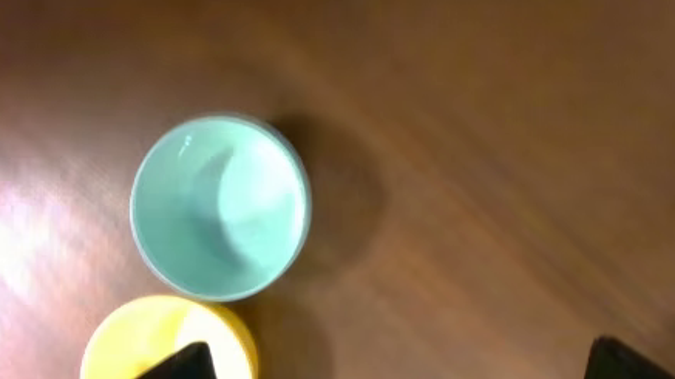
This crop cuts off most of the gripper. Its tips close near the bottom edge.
The teal bowl at pixel (218, 204) — how far ahead of the fingertips along the approach axis?
[a] 16.6cm [b] 10.5cm [c] 26.5cm
Answer:
c
Left/right offset of the teal bowl at pixel (218, 204) with respect to the end effector?
[a] left by 14.4cm [b] right by 14.4cm
Answer:
a
Lateral offset direction of the yellow bowl at pixel (156, 324) relative to the TCP: left or right?
[a] right [b] left
Answer:
b
Distance the end effector must still advance to draw level with the yellow bowl at pixel (156, 324)?
[a] 21.9cm [b] 13.3cm
Answer:
a
